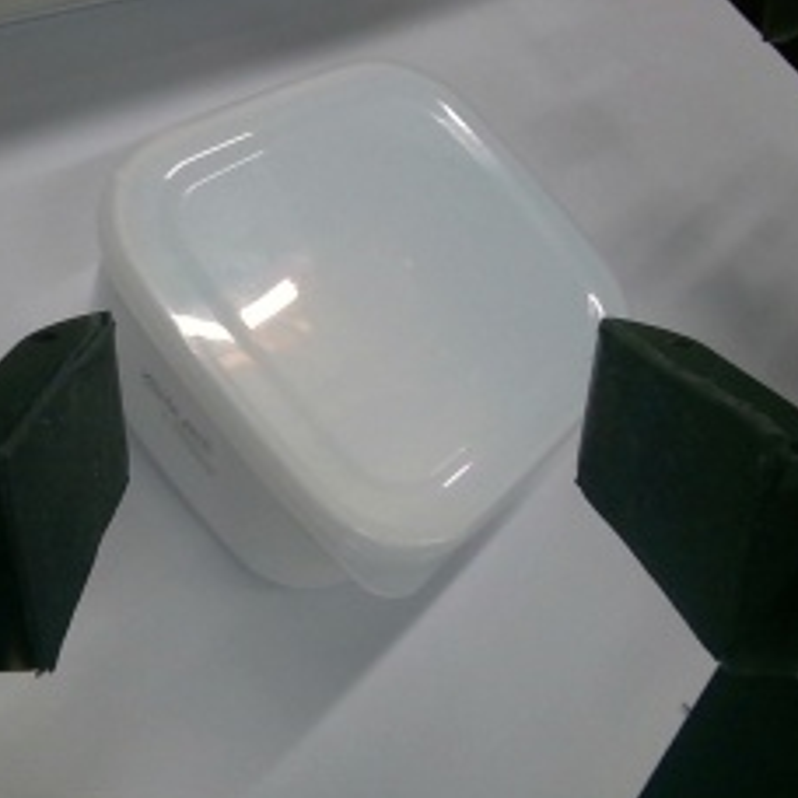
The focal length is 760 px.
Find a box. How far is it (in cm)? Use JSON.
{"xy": [358, 299], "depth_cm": 17.3}
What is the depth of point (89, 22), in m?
0.266
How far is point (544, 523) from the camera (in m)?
0.250
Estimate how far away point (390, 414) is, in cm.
16.3
